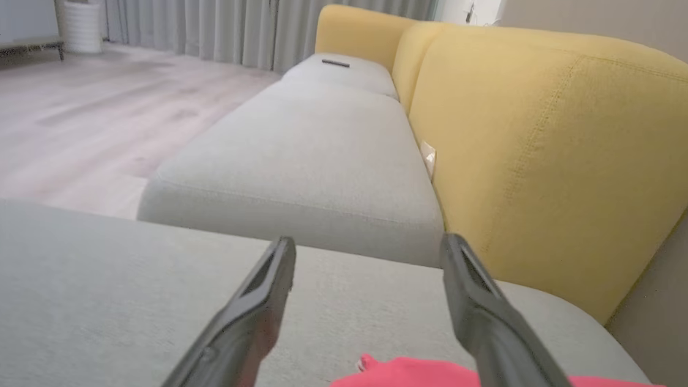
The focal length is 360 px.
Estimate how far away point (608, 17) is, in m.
0.830
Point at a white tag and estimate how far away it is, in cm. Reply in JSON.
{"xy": [429, 154], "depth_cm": 96.9}
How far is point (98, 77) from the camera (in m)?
2.300
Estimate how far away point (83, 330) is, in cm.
27.4
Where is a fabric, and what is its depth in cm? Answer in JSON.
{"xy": [301, 168], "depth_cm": 68.9}
